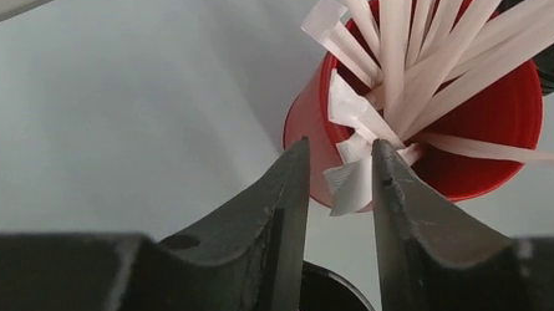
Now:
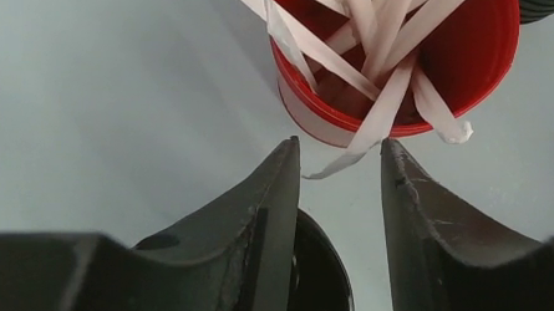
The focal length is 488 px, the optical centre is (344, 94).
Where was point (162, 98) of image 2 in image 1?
[165, 151]
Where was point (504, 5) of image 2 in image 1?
[525, 89]
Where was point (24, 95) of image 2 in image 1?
[18, 137]
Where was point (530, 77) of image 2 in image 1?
hidden
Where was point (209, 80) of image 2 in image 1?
[215, 135]
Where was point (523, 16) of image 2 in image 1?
hidden
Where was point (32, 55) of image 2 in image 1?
[33, 96]
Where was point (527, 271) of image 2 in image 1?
on the gripper
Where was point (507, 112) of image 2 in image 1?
hidden
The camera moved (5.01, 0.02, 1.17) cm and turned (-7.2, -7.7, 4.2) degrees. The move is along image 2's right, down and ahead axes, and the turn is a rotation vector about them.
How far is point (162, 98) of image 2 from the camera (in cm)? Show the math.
Match in image 1: (165, 151)
Lens distortion: small
With the camera's turn undone = (165, 151) rotated by (7.2, 7.7, -4.2) degrees = (240, 98)
Disparity in x = 240 - 162 = 78 px
Pixels from centre = 240 - 344 = -104 px
Depth = (focal length * move right - pixels from centre * move ahead) / disparity = (488 * 5.01 - (-104) * 1.17) / 78 = (2444.88 - (-121.68)) / 78 = 2566.56 / 78 = 32.9 cm
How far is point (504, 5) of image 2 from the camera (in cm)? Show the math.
Match in image 1: (525, 89)
Lens distortion: small
With the camera's turn undone = (525, 89) rotated by (7.2, 7.7, -4.2) degrees = (603, 8)
Disparity in x = 603 - 504 = 99 px
Pixels from centre = 603 - 344 = 259 px
Depth = (focal length * move right - pixels from centre * move ahead) / disparity = (488 * 5.01 - 259 * 1.17) / 99 = (2444.88 - 303.03) / 99 = 2141.85 / 99 = 21.6 cm
